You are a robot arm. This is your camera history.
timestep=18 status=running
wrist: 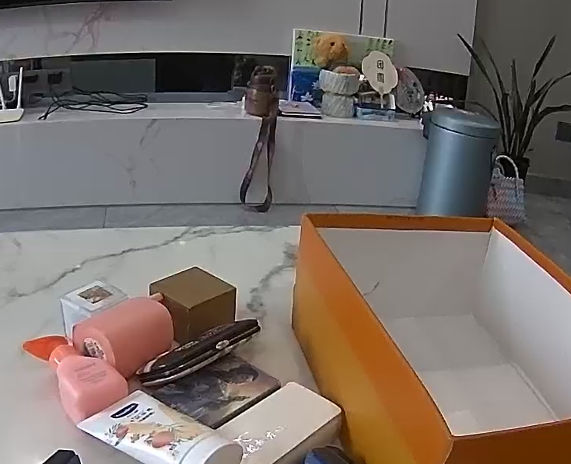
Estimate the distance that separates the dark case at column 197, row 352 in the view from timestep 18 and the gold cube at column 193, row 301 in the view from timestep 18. 59 millimetres
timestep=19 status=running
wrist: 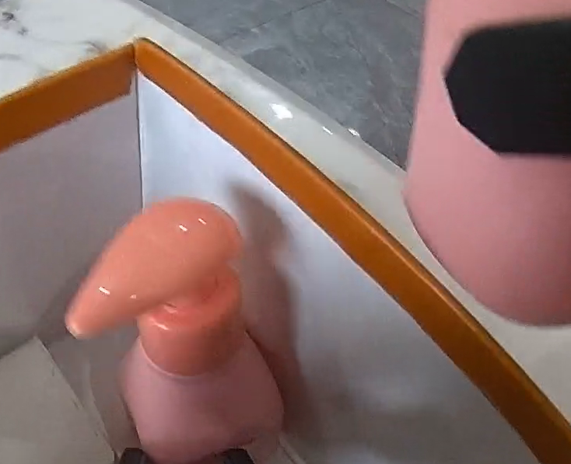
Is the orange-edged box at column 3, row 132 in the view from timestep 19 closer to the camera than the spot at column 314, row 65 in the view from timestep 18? Yes
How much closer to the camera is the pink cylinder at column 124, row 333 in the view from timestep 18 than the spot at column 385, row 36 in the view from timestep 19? 649 millimetres
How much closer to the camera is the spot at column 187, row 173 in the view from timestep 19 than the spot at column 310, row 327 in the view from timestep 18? 369 millimetres
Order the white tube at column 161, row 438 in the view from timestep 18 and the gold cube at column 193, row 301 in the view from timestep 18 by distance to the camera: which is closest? The white tube
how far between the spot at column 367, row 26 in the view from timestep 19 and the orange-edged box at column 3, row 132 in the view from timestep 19 1108 millimetres
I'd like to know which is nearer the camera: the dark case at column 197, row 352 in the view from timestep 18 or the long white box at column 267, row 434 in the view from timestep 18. The long white box
